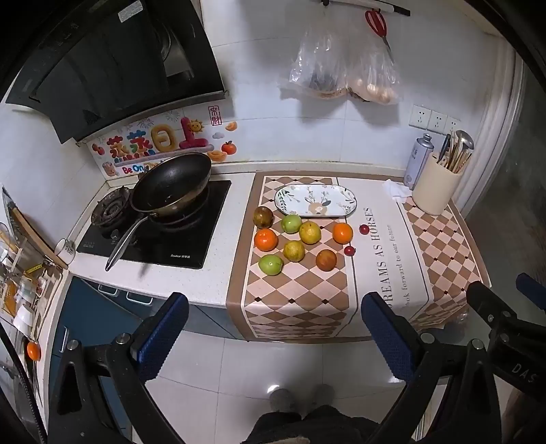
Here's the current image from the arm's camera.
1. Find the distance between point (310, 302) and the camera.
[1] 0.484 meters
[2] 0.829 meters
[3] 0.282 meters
[1] 0.484 meters
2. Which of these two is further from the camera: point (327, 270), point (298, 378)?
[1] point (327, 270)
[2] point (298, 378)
[2] point (298, 378)
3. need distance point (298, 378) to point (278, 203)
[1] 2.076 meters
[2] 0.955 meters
[2] 0.955 meters
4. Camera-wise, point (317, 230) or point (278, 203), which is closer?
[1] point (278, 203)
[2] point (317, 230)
[2] point (317, 230)
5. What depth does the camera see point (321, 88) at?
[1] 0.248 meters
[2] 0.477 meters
[2] 0.477 meters
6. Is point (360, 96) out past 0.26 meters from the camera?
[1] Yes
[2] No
[1] Yes
